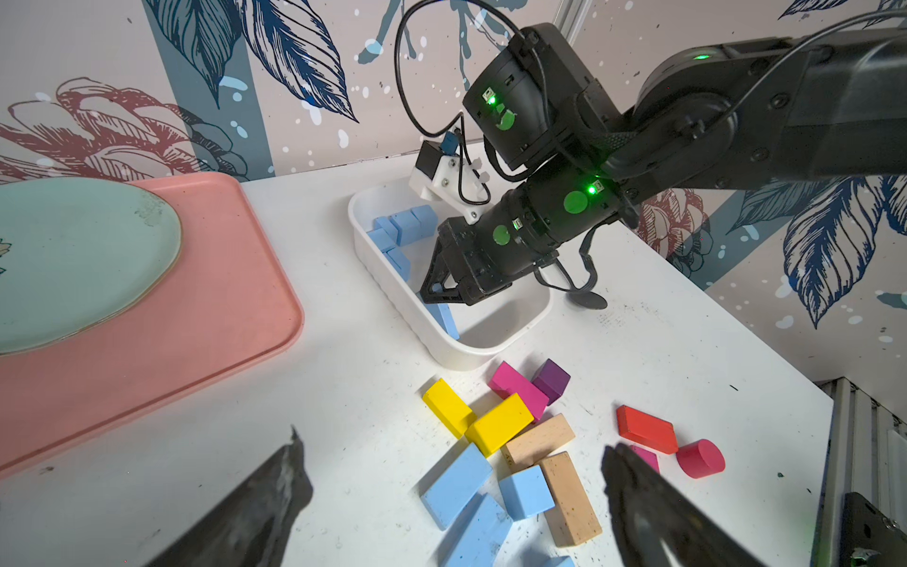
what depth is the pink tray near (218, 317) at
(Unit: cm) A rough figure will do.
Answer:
31 cm
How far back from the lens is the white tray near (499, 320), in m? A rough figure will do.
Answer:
0.40 m
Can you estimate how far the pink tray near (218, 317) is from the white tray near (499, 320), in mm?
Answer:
301 mm
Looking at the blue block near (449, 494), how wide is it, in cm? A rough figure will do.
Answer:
3 cm
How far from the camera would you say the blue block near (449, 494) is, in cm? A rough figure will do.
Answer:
26 cm
